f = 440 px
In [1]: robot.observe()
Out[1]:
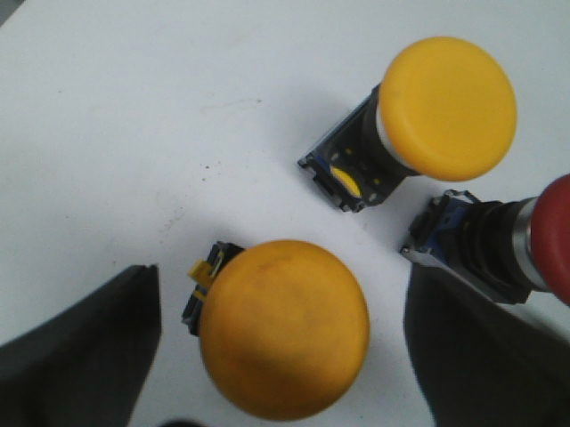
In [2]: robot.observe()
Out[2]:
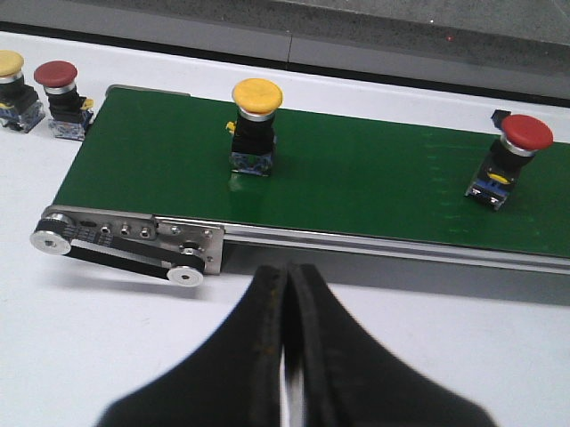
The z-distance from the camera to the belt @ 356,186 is 37.5 centimetres.
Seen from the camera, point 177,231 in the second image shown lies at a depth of 33.3 centimetres.
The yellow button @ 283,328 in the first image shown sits 9.4 centimetres from the camera.
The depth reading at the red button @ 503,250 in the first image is 13.3 centimetres.
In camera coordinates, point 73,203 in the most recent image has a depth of 32.4 centimetres.
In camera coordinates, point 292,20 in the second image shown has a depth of 54.9 centimetres.
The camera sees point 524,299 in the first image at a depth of 15.5 centimetres.
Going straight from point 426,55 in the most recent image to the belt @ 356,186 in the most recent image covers 29.7 centimetres.
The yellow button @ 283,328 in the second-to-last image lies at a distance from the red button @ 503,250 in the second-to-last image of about 7.8 centimetres.
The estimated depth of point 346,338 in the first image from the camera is 9.7 centimetres.
